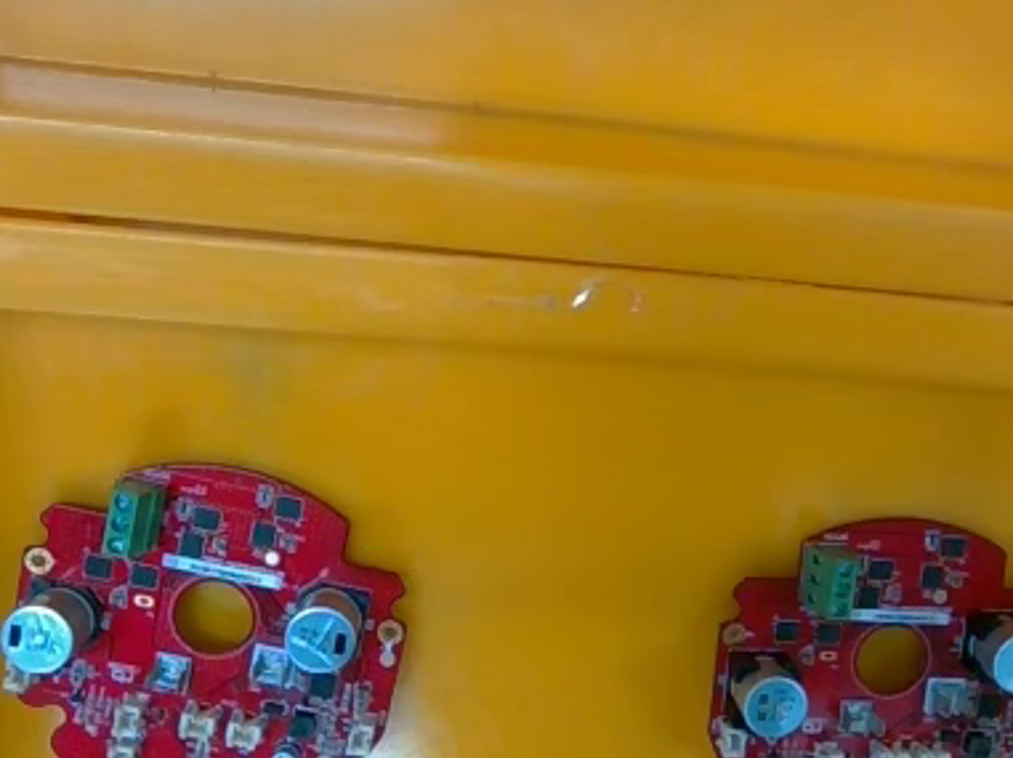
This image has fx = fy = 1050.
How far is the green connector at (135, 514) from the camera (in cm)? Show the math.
True size ≈ 1.7 cm
Opposite edges: (127, 558), (142, 482)
Apparent size = √((142 − 127)² + (558 − 482)²) = 77 px
Distance = focal length × true size / apparent size = 1050 × 1.7 / 77 = 23.2 cm
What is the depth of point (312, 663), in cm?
24.1
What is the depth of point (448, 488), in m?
0.253
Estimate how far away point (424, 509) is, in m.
0.254
